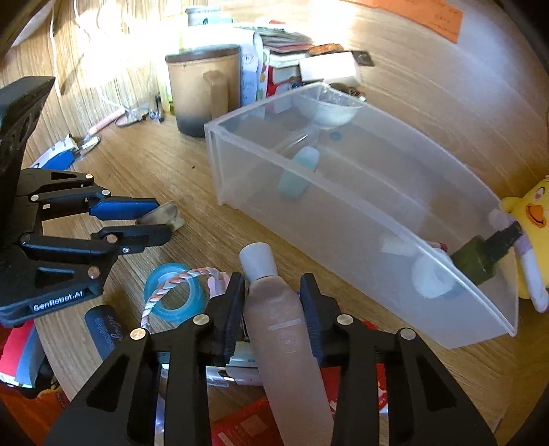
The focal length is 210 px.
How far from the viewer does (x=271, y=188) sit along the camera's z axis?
0.418ft

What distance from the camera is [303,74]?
0.226 meters

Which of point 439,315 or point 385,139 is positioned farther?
point 385,139

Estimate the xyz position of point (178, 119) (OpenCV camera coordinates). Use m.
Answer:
(-0.117, -0.137, 0.225)

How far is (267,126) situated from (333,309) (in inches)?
5.97

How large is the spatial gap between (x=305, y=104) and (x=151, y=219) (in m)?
0.186

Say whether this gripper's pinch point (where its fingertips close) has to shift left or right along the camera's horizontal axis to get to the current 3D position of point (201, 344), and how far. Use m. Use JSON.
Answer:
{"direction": "left", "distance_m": 0.027}

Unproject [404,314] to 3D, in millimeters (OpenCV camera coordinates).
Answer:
(100, 65, 126)

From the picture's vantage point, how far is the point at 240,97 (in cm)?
23.9

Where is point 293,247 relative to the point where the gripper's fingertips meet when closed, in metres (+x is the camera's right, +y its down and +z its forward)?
(0.017, -0.022, 0.035)

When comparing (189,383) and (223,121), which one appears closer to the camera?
(189,383)

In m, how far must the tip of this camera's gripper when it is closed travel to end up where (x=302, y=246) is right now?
0.042

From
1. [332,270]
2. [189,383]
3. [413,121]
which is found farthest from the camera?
[413,121]

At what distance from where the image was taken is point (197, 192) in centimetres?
19.0

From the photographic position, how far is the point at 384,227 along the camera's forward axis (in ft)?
0.295

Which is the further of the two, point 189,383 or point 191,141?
point 191,141

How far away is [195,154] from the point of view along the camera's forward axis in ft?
0.734

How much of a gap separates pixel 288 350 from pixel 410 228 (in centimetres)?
17.5

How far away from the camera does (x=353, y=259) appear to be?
12.6cm

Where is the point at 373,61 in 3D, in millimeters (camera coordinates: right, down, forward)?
(151, -244, 211)

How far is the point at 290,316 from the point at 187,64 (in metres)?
0.238

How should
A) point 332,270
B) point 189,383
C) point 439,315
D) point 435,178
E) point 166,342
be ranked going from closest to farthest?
point 189,383
point 166,342
point 439,315
point 332,270
point 435,178

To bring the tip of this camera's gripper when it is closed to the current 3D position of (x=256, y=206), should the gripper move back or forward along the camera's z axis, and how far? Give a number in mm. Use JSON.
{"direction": "forward", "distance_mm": 26}

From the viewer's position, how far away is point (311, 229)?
133 millimetres

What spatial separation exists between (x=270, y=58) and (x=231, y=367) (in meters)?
0.315

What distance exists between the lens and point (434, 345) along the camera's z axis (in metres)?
0.116

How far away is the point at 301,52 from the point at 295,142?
0.143m
